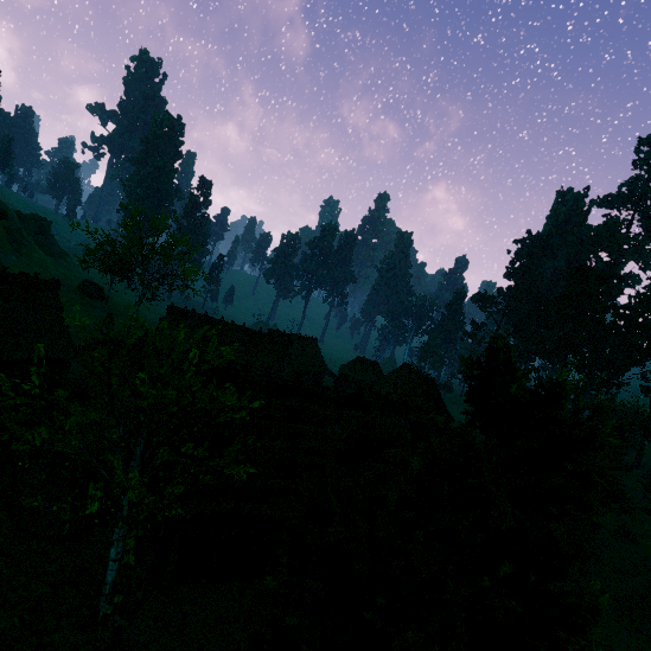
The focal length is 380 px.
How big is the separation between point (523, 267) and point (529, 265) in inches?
65.8

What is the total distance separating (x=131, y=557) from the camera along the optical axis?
8.58m

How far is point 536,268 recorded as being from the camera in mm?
71961

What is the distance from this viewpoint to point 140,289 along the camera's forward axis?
4450 cm

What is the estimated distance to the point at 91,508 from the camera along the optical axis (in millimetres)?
8208

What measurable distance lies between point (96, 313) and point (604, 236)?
279 ft

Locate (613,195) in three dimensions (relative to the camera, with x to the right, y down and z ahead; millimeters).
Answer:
(57636, -25913, 73137)

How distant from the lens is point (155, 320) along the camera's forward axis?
2804 inches

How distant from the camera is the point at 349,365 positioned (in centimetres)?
6345

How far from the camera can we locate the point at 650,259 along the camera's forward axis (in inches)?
2683

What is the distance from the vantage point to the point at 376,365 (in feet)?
209

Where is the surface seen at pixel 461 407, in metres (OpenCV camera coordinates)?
(27.84, 16.66, 75.05)

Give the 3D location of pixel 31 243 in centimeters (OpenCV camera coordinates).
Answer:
(-4779, -1326, 6510)

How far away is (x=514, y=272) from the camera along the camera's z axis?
7274 centimetres
